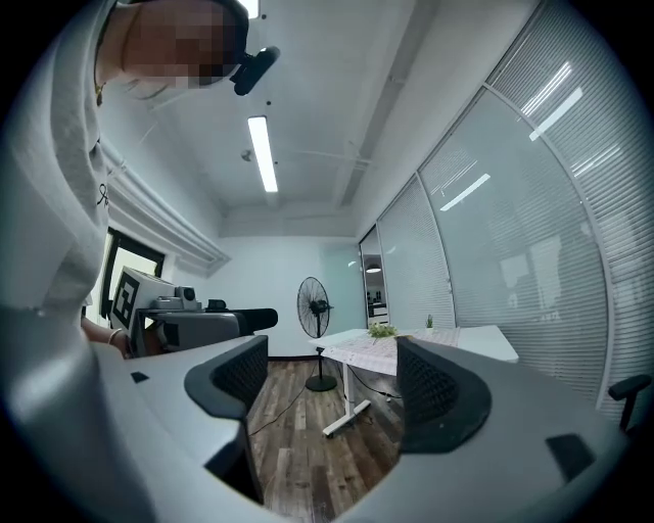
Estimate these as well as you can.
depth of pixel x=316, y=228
Pixel x=316, y=228 lies at roughly 3.4m from the camera.
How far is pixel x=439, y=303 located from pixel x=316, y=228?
Pixel x=439, y=303 and pixel x=316, y=228 sit about 2.8m from each other.
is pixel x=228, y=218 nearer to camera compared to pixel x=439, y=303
No
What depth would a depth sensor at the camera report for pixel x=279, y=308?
Pixel x=279, y=308 appears at a camera distance of 2.8m.
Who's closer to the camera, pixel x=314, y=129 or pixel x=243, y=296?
Of pixel x=314, y=129 and pixel x=243, y=296, the lower depth value goes to pixel x=314, y=129.
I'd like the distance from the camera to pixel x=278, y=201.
As far as I can tell, pixel x=278, y=201 is 3.3m from the camera.
